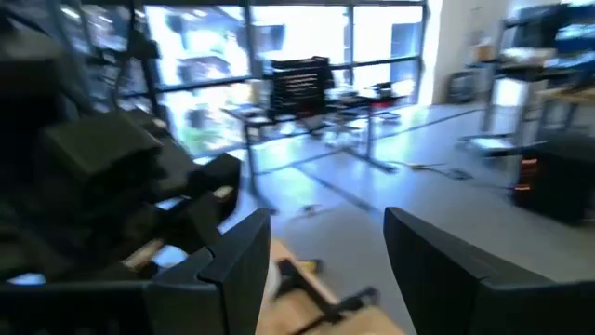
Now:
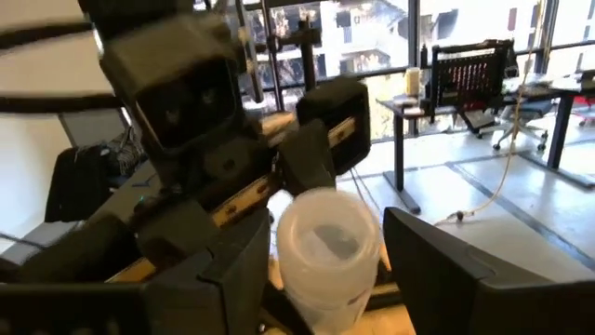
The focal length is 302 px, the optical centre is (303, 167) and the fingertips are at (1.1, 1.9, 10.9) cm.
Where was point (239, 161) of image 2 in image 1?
[146, 224]
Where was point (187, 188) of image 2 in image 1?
[96, 249]
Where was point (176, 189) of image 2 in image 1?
[85, 251]
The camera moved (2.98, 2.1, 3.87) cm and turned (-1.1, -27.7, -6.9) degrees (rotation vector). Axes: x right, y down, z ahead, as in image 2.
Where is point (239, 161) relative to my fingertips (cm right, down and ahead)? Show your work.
In image 1: (146, 224)
Lens distortion: small
Corrected for the turn = (146, 224) rotated by (1.1, 27.7, 6.9) degrees = (300, 203)
Parallax in x = 300 - 239 = 61 px
Pixels from centre = 300 - 303 = -3 px
Depth = (focal length · move right - pixels from centre · move ahead) / parallax = (302 · 2.98 - (-3) · 3.87) / 61 = (899.96 - (-11.61)) / 61 = 911.57 / 61 = 14.9 cm
Right of the camera = (x - centre x) · depth / focal length = (239 - 303) · 14.9 / 302 = -3.2 cm
Down from the camera = (y - centre y) · depth / focal length = (161 - 167) · 14.9 / 302 = -0.3 cm
From the fingertips = (right, down, depth) - fingertips = (-3.2, -0.3, 14.9) - (1.1, 1.9, 10.9) = (-4.3, -2.2, 4.0) cm
Between the fingers? no
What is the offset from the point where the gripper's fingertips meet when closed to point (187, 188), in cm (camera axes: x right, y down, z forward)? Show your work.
In image 1: (96, 249)
Lens distortion: small
Corrected for the turn = (96, 249) rotated by (1.1, 27.7, 6.9) degrees = (261, 216)
Parallax in x = 261 - 187 = 74 px
Pixels from centre = 261 - 303 = -42 px
Depth = (focal length · move right - pixels from centre · move ahead) / parallax = (302 · 2.98 - (-42) · 3.87) / 74 = (899.96 - (-162.54)) / 74 = 1062.5 / 74 = 14.4 cm
Right of the camera = (x - centre x) · depth / focal length = (187 - 303) · 14.4 / 302 = -5.5 cm
Down from the camera = (y - centre y) · depth / focal length = (188 - 167) · 14.4 / 302 = 1.0 cm
From the fingertips = (right, down, depth) - fingertips = (-5.5, 1.0, 14.4) - (1.1, 1.9, 10.9) = (-6.6, -0.9, 3.5) cm
Between the fingers? no
